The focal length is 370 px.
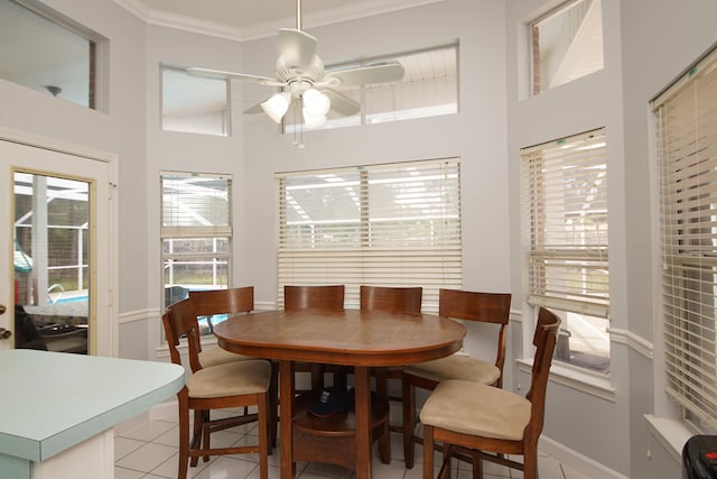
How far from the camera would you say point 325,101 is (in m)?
2.06

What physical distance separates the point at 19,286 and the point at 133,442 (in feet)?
4.52

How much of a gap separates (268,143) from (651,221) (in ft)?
9.83

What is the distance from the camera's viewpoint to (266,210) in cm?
352

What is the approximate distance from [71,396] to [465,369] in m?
2.12

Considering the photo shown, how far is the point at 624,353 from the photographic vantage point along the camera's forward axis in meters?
2.12

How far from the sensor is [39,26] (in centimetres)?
260

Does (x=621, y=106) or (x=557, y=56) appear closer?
(x=621, y=106)

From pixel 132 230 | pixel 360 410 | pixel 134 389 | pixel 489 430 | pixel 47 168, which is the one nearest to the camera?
pixel 134 389

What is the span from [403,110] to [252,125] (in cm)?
146

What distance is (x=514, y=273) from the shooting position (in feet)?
9.18

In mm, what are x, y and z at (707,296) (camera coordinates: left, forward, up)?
(-1537, 1611, -252)

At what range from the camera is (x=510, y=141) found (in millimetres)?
2822

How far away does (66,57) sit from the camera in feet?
9.03

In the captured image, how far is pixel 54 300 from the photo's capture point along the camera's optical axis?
2539 millimetres

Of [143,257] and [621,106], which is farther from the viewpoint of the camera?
[143,257]

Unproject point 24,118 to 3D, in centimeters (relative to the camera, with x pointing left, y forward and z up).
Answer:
(215, 235, 78)

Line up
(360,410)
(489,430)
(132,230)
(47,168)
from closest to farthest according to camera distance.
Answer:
(489,430), (360,410), (47,168), (132,230)

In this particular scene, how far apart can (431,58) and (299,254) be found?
6.91 feet

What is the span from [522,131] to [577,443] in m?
2.14

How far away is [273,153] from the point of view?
138 inches

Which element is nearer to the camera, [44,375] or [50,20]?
[44,375]

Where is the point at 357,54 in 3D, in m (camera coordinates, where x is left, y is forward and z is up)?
(0.01, 3.29, 1.67)
